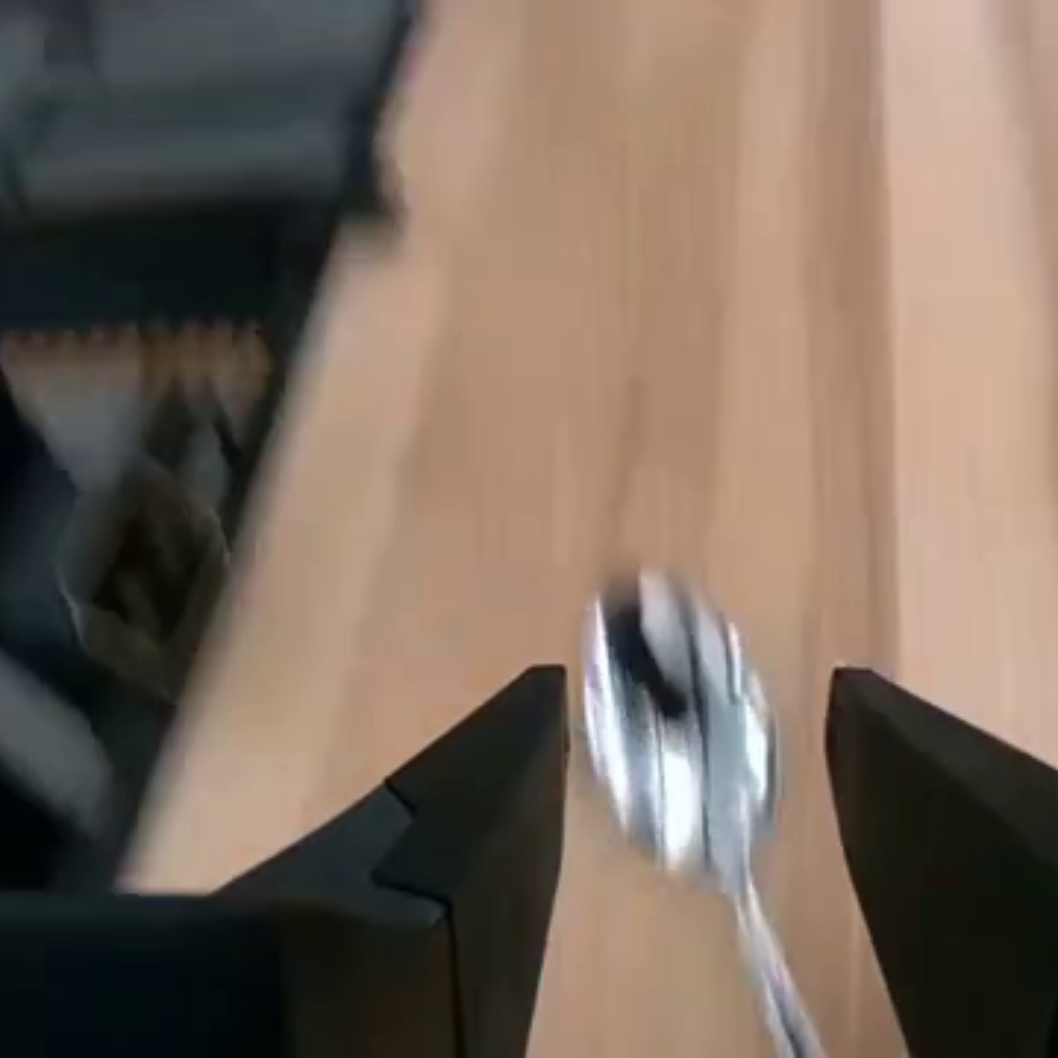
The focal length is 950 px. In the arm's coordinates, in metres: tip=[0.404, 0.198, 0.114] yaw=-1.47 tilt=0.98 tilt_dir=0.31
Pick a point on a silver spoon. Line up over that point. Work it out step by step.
Silver spoon: at (677, 715)
Going straight down, the gripper lands at: (819, 898)
Offset right in the picture ≈ -0.024 m
Offset up in the picture ≈ 0.035 m
Picture right, in the arm's axes = (cos(yaw), sin(yaw)) = (cos(-1.47), sin(-1.47)) = (0.101, -0.995)
Picture up, in the arm's axes = (-sin(yaw), cos(yaw)) = (0.995, 0.101)
Move = offset right × picture right + offset up × picture up = -0.024 × (0.101, -0.995) + 0.035 × (0.995, 0.101) = (0.032, 0.027) m
Goal = tip + move = (0.404, 0.198) + (0.032, 0.027) = (0.436, 0.225) m
Length of the move = √(0.032² + 0.027²) = 0.042 m
Lined up already (within 0.02 m)? 0.042 ≥ 0.02, so no
